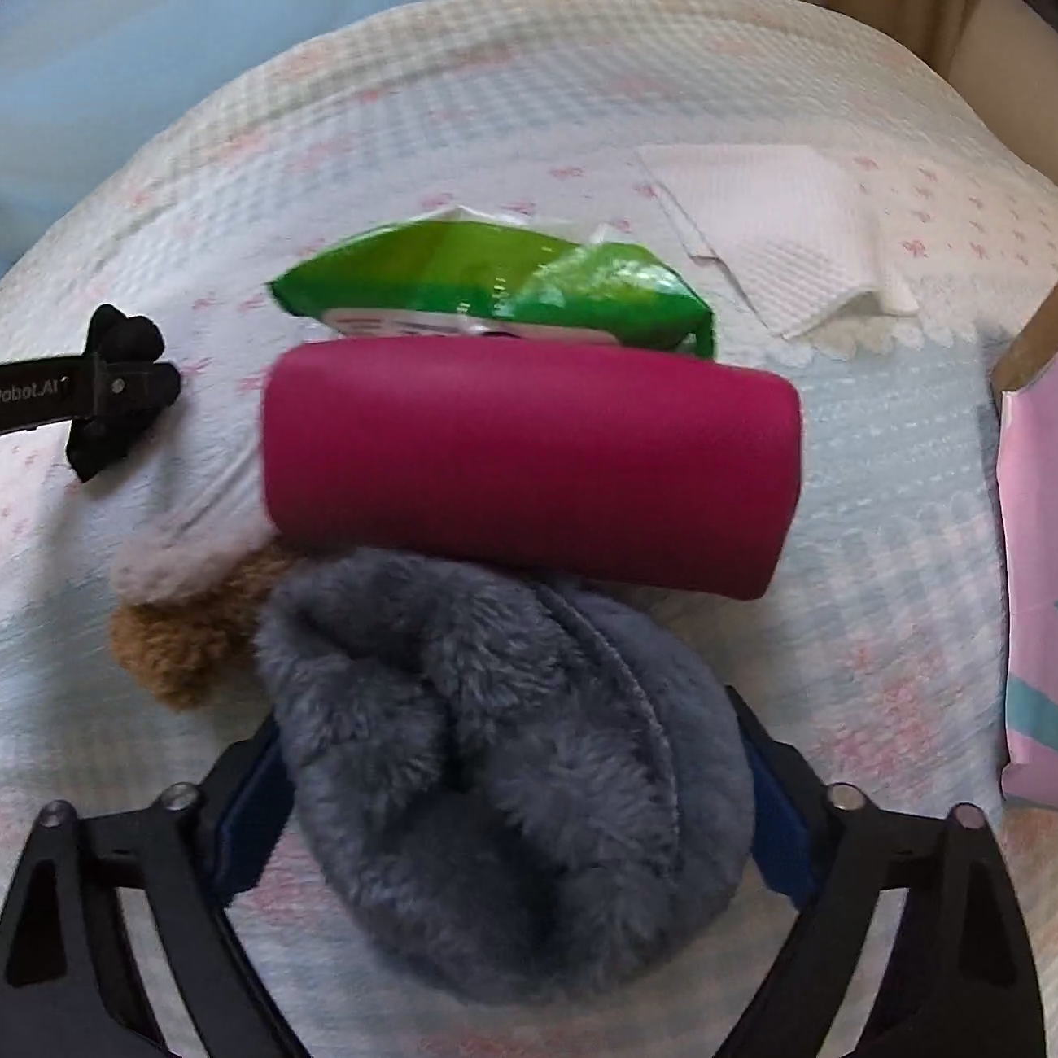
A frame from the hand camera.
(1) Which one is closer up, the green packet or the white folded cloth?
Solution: The green packet, I think.
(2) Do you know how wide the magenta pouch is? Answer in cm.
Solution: About 3.6 cm.
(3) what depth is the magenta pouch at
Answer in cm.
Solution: The camera is 7.3 cm from the magenta pouch.
